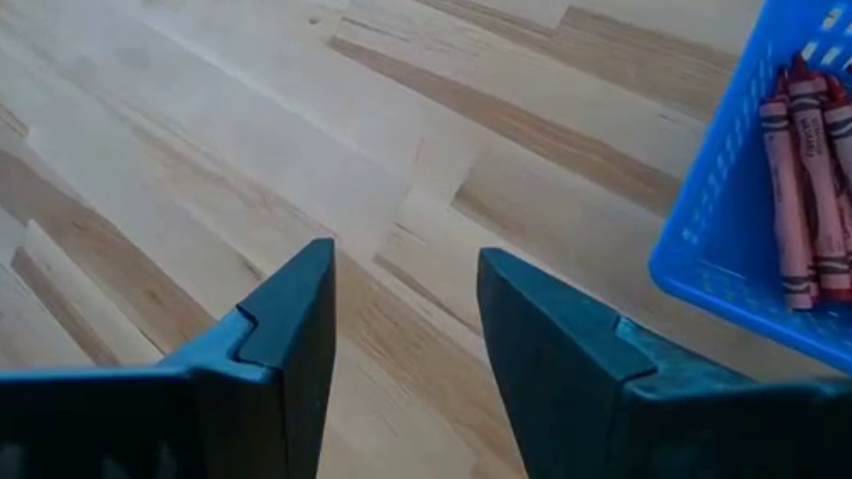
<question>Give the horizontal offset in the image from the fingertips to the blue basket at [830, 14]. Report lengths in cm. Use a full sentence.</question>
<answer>With respect to the gripper tips, the lateral displacement of the blue basket at [830, 14] is 14.5 centimetres right.</answer>
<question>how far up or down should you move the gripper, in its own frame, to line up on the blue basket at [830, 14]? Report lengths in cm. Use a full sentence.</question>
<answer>For the arm to point straight at the blue basket at [830, 14], its up/down shift in the tool frame is 4.0 centimetres up.</answer>
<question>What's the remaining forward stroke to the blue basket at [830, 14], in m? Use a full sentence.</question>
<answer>Projected onto the approach axis, the distance from the fingertips to the blue basket at [830, 14] comes to 0.097 metres.</answer>
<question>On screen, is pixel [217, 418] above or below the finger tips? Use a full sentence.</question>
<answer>In the shot, pixel [217, 418] is below the finger tips.</answer>
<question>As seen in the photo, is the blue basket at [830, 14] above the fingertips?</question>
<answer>Yes.</answer>
